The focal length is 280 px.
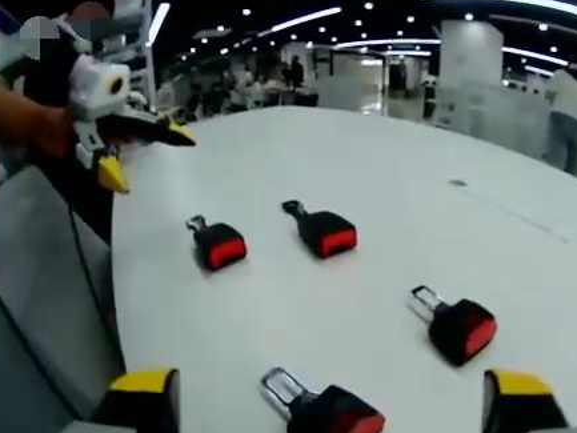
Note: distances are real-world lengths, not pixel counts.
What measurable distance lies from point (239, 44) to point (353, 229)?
6581 millimetres

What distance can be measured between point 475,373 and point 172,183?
25.63 inches

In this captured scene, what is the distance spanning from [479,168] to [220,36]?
20.916ft

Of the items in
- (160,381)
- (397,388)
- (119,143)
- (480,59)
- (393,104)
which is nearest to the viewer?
(160,381)

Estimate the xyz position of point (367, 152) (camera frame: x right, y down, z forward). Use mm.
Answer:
(201, -171, 704)

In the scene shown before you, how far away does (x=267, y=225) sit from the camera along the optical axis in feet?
1.310

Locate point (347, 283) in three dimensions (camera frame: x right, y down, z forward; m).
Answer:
(0.060, 0.068, 0.280)

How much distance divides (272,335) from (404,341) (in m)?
0.115

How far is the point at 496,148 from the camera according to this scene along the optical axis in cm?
82.1

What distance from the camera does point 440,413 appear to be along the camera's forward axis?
0.142 meters

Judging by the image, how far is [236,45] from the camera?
5.451m

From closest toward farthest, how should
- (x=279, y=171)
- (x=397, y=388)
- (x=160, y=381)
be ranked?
(x=160, y=381), (x=397, y=388), (x=279, y=171)

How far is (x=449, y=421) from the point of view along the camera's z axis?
0.442 feet

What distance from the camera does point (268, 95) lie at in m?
5.383

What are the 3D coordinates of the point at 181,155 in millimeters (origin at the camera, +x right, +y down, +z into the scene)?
(-344, -203, 853)

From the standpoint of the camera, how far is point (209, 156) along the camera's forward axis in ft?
2.586

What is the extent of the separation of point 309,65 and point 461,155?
5744 mm

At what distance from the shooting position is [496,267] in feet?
0.902

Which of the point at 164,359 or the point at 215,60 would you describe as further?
the point at 215,60

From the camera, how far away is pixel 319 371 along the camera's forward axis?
193 millimetres

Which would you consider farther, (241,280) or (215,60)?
(215,60)

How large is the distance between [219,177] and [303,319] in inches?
17.09

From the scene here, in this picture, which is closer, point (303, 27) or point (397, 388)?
point (397, 388)
